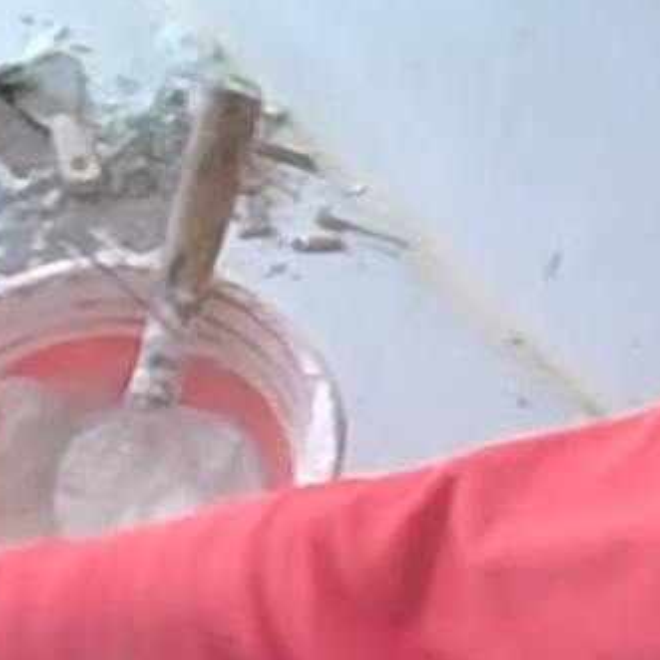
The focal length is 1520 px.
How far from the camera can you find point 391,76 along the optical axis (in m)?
1.058

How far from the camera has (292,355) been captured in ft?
2.724

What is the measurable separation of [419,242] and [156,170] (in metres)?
0.203

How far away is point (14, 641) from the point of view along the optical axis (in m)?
0.463

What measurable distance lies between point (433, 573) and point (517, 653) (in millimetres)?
30

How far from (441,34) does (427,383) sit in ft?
0.768

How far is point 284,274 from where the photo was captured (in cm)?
106.7

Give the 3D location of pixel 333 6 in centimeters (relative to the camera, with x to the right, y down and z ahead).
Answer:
(0.3, -22.0, 101.9)

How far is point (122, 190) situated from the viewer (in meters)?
1.099

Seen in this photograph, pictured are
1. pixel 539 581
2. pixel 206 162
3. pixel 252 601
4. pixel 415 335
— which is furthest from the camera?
pixel 415 335

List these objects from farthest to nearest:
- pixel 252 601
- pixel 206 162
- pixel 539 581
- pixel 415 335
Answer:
pixel 415 335, pixel 206 162, pixel 252 601, pixel 539 581

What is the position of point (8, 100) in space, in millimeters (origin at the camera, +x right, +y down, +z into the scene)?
(-246, -175, 1145)

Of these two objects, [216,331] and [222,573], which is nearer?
[222,573]

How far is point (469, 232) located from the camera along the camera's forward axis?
101.5 centimetres

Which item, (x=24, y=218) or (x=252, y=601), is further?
(x=24, y=218)

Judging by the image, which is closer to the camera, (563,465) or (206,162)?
(563,465)

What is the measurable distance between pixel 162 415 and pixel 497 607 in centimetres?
48.2

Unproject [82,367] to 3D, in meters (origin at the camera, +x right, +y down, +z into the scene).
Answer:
(-0.143, 0.022, 0.877)

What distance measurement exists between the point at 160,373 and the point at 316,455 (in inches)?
4.13

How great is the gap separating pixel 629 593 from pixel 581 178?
55.6 cm

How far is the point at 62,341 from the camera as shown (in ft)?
2.814

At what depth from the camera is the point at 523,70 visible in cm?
87.7

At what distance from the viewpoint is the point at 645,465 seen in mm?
366
